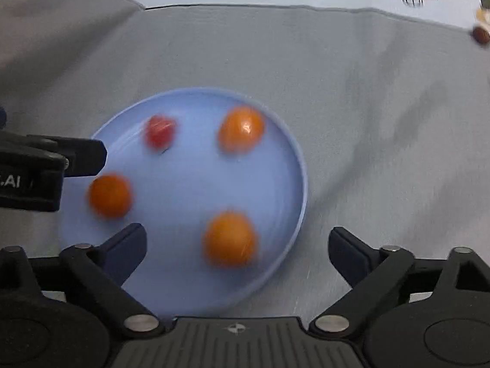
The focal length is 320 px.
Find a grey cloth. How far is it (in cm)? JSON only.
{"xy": [422, 159], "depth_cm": 25.3}
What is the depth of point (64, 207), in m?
0.246
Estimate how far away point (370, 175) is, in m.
0.253
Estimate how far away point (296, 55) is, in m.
0.350
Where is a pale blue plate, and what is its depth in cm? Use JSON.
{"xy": [181, 187], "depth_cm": 26.8}
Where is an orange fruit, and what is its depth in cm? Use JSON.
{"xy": [230, 241], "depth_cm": 20.9}
